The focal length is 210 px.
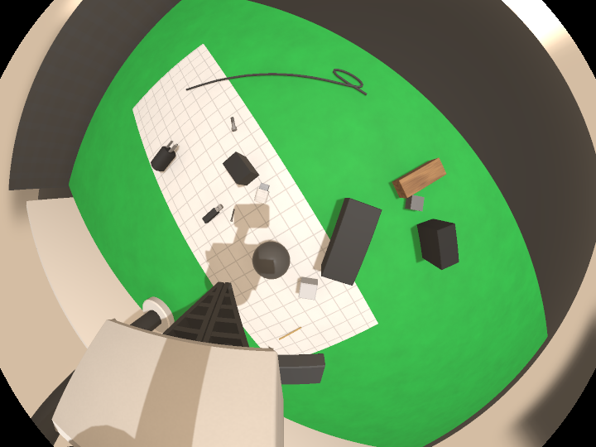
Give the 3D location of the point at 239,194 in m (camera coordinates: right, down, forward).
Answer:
(-0.095, -0.048, 0.323)

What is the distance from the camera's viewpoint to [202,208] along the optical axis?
333 millimetres

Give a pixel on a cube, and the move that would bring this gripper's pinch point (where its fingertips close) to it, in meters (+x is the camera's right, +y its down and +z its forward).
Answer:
[308, 288], offset (0.057, 0.062, 0.193)

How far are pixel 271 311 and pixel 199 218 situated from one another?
21.1cm

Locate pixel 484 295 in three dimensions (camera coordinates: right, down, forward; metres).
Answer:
(0.403, 0.155, 0.296)

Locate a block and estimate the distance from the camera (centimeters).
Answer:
[349, 241], 26.4 centimeters

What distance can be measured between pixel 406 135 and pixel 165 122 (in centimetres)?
45.0

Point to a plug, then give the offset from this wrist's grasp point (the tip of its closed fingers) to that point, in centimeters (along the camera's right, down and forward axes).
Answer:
[261, 193], offset (-1.3, -8.3, 19.8)

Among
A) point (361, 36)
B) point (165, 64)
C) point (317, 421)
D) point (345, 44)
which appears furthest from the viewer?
point (361, 36)

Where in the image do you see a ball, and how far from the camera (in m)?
(271, 260), 0.273 m

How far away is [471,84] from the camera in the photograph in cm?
94.7

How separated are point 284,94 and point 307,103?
0.142 feet

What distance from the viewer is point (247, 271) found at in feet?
1.110

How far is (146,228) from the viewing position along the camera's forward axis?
355 millimetres

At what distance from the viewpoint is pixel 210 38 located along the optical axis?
28.9cm

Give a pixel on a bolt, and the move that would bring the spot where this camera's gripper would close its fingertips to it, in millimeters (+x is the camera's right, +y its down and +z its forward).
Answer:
(233,122), offset (-66, -203, 192)

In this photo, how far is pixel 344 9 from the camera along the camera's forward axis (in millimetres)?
978

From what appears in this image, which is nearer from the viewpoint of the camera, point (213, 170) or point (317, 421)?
point (213, 170)

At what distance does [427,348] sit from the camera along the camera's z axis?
32.3 cm

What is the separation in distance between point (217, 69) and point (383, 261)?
466mm

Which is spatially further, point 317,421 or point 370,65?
point 317,421

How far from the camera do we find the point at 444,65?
96.0cm
